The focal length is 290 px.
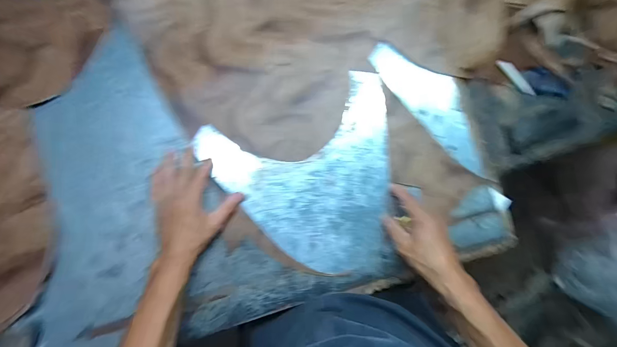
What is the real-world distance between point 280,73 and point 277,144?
0.11m

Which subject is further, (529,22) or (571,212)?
(571,212)

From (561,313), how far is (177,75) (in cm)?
178.5

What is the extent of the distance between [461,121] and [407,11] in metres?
0.21

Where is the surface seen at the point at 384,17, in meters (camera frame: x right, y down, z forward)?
(0.129, -0.266, 0.487)

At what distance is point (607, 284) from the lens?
3.952ft

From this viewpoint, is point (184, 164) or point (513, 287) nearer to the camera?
point (184, 164)

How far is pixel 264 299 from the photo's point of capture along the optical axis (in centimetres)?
43.6

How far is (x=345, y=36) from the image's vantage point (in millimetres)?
473

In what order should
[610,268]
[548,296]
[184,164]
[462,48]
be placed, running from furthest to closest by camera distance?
1. [548,296]
2. [610,268]
3. [462,48]
4. [184,164]

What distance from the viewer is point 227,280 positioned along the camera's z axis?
1.417 ft

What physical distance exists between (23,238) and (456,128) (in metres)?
0.67

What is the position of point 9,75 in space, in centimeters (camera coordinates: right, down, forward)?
(-41.8, -13.7, 40.0)

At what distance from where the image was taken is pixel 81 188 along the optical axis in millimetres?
416

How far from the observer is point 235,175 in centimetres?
45.2

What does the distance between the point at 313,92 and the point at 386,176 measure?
0.18 metres

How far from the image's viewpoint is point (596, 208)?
142.8 centimetres

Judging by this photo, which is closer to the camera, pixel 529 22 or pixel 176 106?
pixel 176 106

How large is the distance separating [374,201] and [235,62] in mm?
306

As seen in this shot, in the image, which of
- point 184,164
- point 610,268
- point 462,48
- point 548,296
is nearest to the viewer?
point 184,164

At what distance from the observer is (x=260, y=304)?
1.426ft

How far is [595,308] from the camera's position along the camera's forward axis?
1.22 m

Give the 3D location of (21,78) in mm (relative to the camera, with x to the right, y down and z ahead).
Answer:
(-406, -134, 405)
